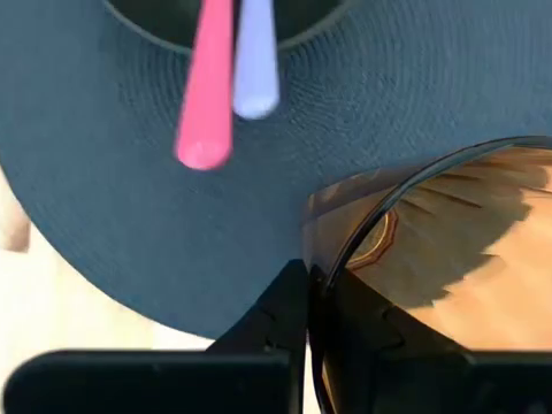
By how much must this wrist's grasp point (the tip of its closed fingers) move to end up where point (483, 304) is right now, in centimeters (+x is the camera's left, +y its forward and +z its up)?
(-6.4, 2.2, -1.5)

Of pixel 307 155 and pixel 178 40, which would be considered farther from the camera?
pixel 307 155

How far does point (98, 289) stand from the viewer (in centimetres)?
25.4

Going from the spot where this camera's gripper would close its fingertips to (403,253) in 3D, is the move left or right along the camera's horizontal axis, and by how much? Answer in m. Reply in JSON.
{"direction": "right", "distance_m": 0.044}

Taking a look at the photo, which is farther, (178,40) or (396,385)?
(178,40)

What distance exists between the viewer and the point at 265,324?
65mm

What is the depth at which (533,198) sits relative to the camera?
0.128 meters

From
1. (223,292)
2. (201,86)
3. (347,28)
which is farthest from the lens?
(223,292)

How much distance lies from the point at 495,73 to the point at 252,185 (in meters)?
0.168

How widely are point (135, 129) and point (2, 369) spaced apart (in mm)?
201

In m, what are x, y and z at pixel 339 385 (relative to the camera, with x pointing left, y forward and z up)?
(-0.013, 0.078, -0.038)

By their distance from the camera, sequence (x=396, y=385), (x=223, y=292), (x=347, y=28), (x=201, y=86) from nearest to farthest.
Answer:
1. (x=396, y=385)
2. (x=201, y=86)
3. (x=347, y=28)
4. (x=223, y=292)

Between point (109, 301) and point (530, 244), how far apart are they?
0.804 ft

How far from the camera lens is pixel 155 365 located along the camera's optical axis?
0.034 m

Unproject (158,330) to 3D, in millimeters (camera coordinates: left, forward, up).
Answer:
(83, 258, -86)

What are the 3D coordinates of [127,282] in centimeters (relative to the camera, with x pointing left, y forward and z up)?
(10.1, 24.9, -5.1)

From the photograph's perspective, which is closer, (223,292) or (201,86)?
(201,86)

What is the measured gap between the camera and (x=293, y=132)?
23.7 centimetres

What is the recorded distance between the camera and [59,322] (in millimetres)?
258

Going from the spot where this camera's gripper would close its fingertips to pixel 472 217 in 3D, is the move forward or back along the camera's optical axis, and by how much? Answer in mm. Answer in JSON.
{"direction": "forward", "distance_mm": 34}

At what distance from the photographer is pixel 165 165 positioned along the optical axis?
239 mm

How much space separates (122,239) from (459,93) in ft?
0.777

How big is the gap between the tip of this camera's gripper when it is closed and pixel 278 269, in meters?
0.142

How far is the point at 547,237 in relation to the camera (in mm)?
125

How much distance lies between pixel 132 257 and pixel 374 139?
0.176 m

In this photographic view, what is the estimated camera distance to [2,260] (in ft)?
0.824

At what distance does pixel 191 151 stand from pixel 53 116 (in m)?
0.153
